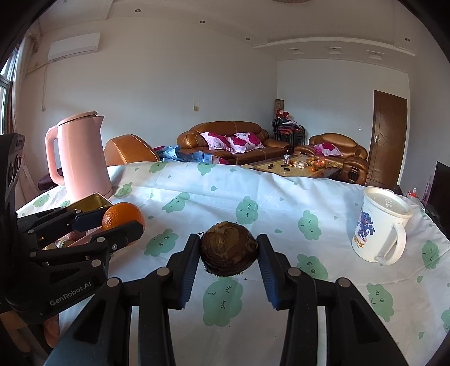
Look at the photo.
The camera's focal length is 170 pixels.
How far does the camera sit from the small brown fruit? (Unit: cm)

I'd say 10.5 cm.

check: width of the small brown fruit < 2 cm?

No.

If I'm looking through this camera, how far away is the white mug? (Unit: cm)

Estimated at 17.5 cm.

